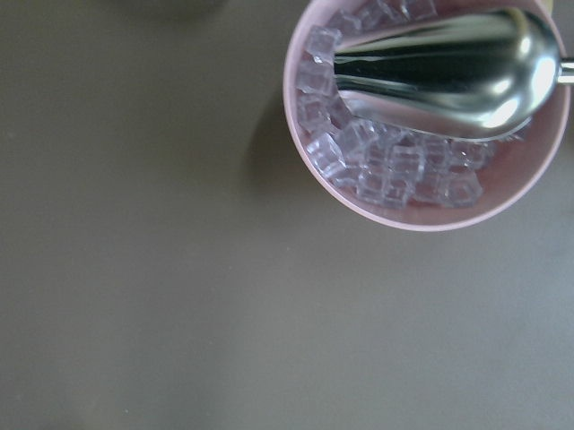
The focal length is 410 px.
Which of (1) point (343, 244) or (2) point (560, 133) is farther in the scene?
(1) point (343, 244)

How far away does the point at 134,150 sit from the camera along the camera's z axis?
0.40m

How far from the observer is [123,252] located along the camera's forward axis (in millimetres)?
401

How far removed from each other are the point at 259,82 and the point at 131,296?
24.3 centimetres

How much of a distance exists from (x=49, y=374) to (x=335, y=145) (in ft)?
1.15

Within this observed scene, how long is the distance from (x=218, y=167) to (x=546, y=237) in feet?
1.11

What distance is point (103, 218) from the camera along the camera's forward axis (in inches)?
15.73

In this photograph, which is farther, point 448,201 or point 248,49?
point 248,49

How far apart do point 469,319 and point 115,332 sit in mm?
351

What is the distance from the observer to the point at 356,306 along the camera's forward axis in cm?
41.1

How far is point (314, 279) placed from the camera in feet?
1.34

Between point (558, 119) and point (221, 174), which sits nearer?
point (558, 119)

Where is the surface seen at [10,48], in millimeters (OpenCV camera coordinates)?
(-264, -157, 392)

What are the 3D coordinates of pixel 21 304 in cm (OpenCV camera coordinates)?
(-25.6, 8.7, 39.7)

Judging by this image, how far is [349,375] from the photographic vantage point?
1.355 feet

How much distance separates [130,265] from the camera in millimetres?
402

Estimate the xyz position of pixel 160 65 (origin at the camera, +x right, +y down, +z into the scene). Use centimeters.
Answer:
(-12.4, -14.3, 40.0)

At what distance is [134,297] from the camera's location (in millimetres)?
402

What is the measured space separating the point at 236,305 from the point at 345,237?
126mm

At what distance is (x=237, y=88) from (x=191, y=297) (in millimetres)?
209

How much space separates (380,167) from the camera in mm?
383
